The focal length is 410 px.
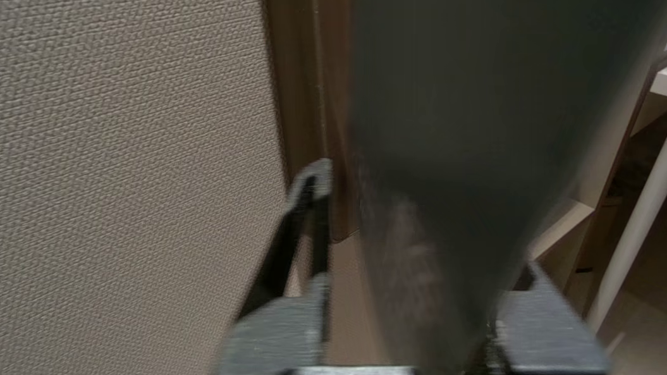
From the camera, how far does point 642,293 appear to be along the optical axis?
114.1 centimetres

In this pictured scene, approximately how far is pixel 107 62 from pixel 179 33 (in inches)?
0.92

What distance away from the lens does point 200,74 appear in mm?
140

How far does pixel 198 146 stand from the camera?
0.496 ft

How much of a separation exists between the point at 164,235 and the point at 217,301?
4.7 centimetres

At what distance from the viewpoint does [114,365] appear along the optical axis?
16.6 centimetres

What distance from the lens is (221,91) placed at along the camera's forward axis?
0.483ft

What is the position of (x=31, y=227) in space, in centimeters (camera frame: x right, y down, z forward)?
(-9.2, 1.2, 12.7)

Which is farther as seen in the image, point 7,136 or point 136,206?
point 136,206

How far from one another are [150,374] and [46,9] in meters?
0.147

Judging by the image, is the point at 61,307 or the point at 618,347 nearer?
the point at 61,307

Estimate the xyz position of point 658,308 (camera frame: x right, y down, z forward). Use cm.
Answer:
(89.8, 33.4, 110.0)

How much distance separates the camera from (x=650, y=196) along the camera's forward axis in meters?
0.715

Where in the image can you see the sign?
(477, 110)

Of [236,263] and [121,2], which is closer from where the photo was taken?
[121,2]

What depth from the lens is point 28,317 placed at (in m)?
0.137

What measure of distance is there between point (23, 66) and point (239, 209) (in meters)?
0.088

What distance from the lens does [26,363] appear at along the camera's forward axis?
0.142 metres
